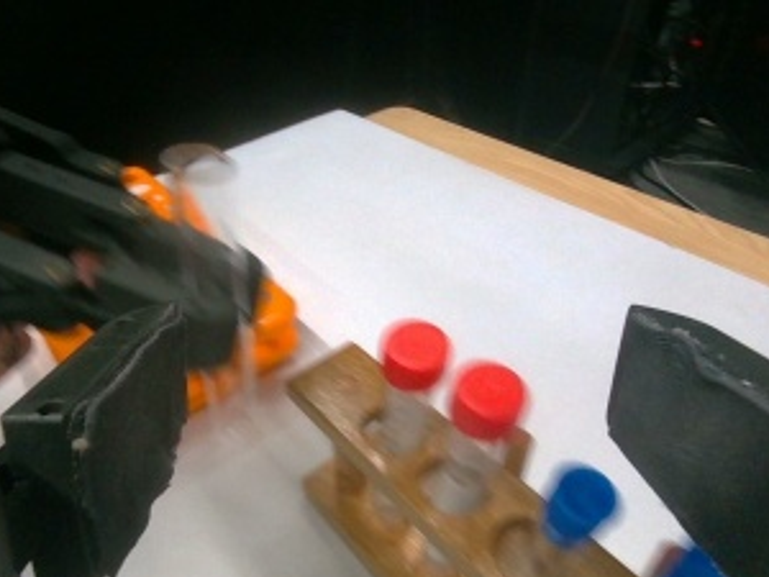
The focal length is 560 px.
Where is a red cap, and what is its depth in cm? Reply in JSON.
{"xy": [416, 342], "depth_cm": 16.7}
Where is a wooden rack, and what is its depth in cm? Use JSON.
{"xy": [480, 539], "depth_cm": 16.7}
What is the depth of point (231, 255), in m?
0.147
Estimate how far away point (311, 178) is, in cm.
53.5
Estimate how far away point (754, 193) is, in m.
1.668
